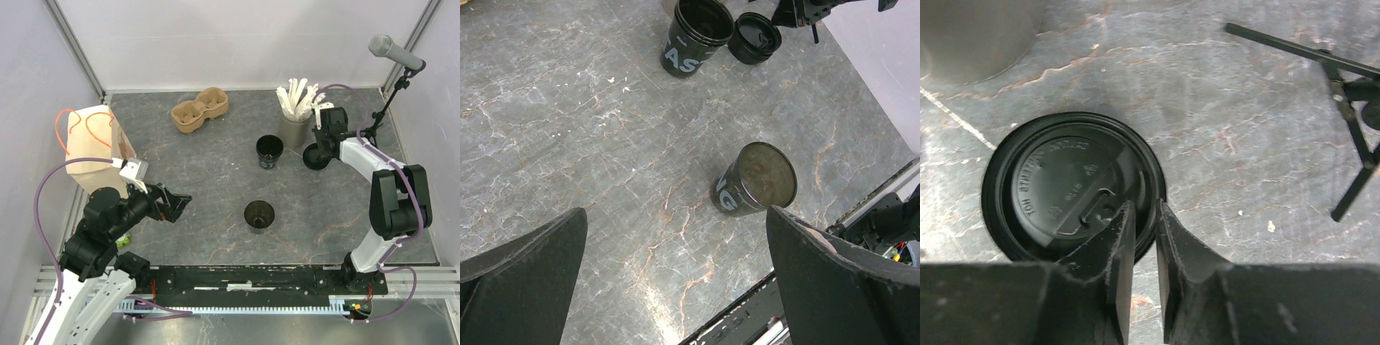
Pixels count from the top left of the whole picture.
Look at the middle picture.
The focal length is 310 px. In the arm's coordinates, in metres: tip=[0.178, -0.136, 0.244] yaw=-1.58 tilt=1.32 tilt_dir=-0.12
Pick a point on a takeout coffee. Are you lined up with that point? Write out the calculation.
Takeout coffee: at (754, 180)
Going straight down, the gripper lands at: (597, 268)
Error right in the picture ~ 0.157 m
Error up in the picture ~ 0.095 m
Picture right, in the arm's axes = (cos(yaw), sin(yaw)) = (cos(-1.58), sin(-1.58)) = (-0.009, -1.000)
Picture up, in the arm's axes = (-sin(yaw), cos(yaw)) = (1.000, -0.009)
Move = error right * picture right + error up * picture up = 0.157 * (-0.009, -1.000) + 0.095 * (1.000, -0.009) = (0.094, -0.158) m
Goal = tip + move = (0.178, -0.136) + (0.094, -0.158) = (0.272, -0.294) m
Length of the move = sqrt(0.094**2 + (-0.158)**2) = 0.184 m
Lined up (within 0.02 m)? 0.184 >= 0.02, so no
